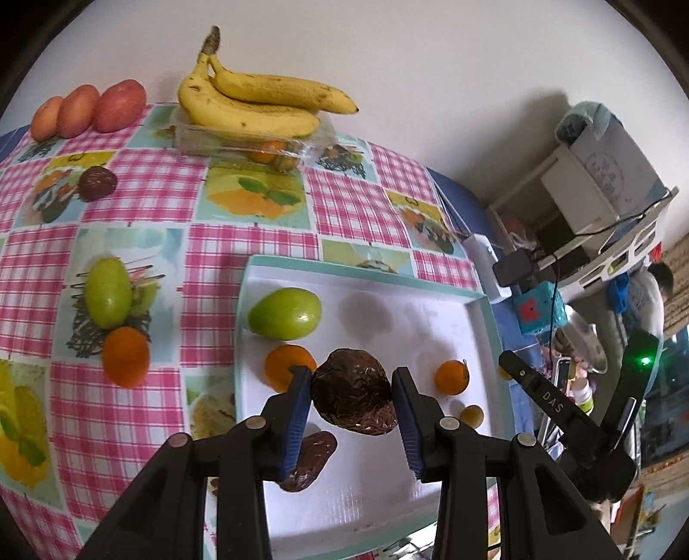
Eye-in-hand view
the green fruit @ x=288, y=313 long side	5 centimetres
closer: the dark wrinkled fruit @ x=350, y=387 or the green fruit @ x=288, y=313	The dark wrinkled fruit
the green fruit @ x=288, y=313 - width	4 centimetres
